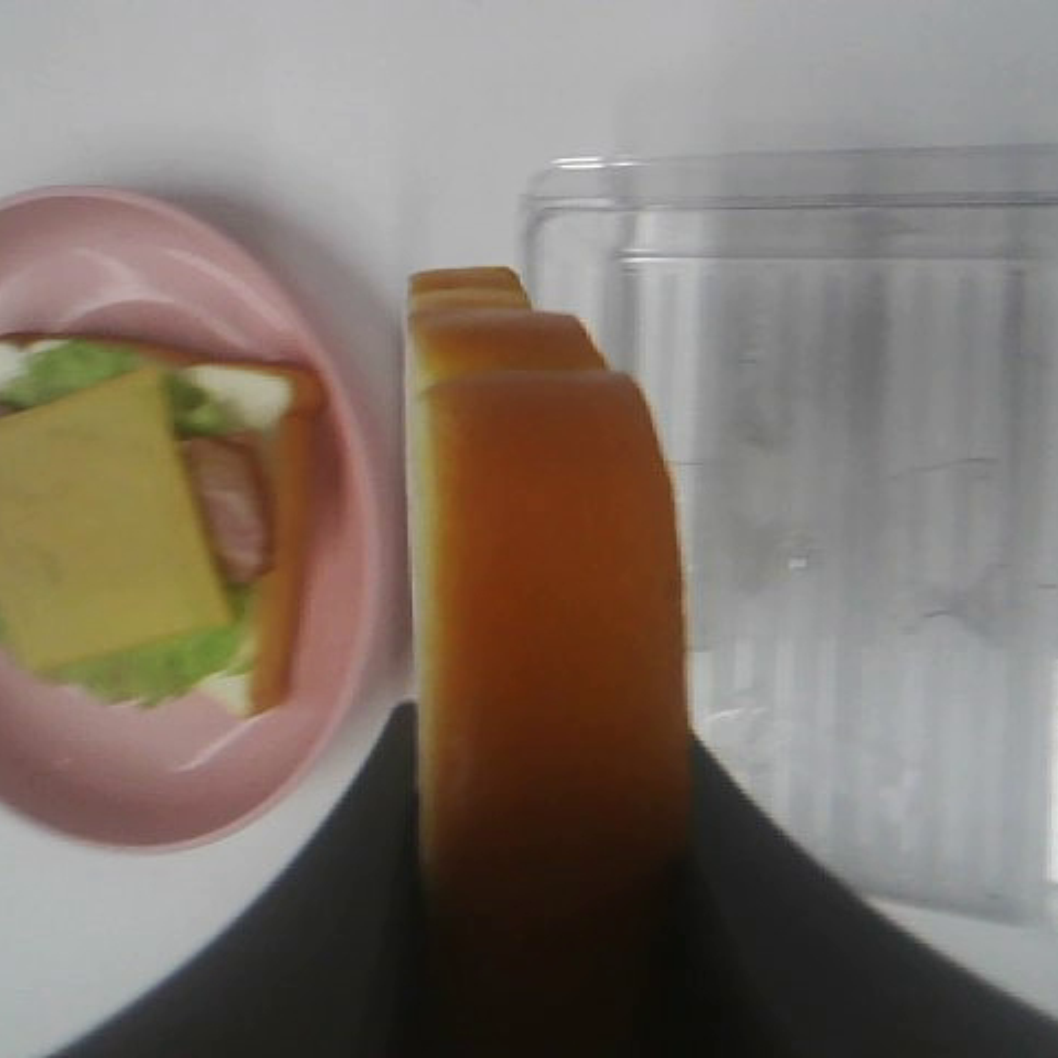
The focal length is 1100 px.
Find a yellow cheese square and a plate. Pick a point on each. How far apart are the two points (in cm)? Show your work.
Yellow cheese square: pixel (76, 490), depth ~ 34.1 cm
Plate: pixel (60, 258), depth ~ 36.4 cm
Offset across the image ~ 7.7 cm
Depth offset = 36.4 - 34.1 = 2.3 cm
Distance = sqrt(offset across the image**2 + depth offset**2) = sqrt(7.7**2 + 2.3**2) = 8.0 cm
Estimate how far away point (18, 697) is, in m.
0.387
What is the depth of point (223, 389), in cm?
33.1
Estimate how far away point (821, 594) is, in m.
0.302
